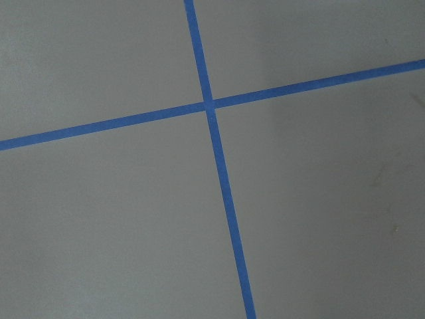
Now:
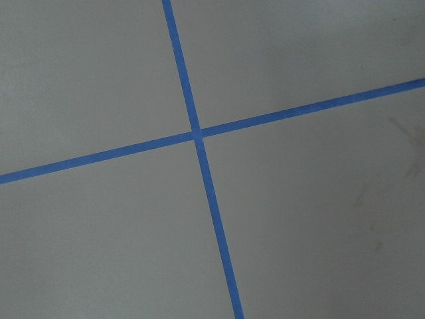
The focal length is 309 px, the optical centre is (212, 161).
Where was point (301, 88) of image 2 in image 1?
[321, 59]
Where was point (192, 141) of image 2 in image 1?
[204, 112]
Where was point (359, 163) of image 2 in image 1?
[378, 141]
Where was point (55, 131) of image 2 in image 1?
[58, 97]
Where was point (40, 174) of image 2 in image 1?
[42, 141]
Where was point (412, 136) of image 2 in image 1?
out of view
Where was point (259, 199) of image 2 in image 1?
[272, 175]
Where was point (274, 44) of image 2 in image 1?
[294, 11]
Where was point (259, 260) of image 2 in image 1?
[270, 239]
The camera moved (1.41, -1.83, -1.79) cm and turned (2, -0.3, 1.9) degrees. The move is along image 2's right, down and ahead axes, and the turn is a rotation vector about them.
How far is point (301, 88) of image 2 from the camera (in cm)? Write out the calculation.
In image 1: (321, 59)
Lens distortion: small
With the camera's turn undone = (321, 59) rotated by (-2, 0.3, -1.9) degrees = (318, 67)
Disparity in y = 67 - 88 = -21 px
Pixels from centre = 67 - 161 = -94 px
Depth = (focal length * move down - pixels from centre * move ahead) / disparity = (309 * (-1.83) - (-94) * (-1.79)) / (-21) = (-565.47 - 168.26) / (-21) = -733.73 / (-21) = 34.9 cm
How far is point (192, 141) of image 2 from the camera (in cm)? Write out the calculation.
In image 1: (204, 112)
Lens distortion: small
With the camera's turn undone = (204, 112) rotated by (-2, 0.3, -1.9) degrees = (204, 123)
Disparity in y = 123 - 141 = -18 px
Pixels from centre = 123 - 161 = -38 px
Depth = (focal length * move down - pixels from centre * move ahead) / disparity = (309 * (-1.83) - (-38) * (-1.79)) / (-18) = (-565.47 - 68.02) / (-18) = -633.49 / (-18) = 35.2 cm
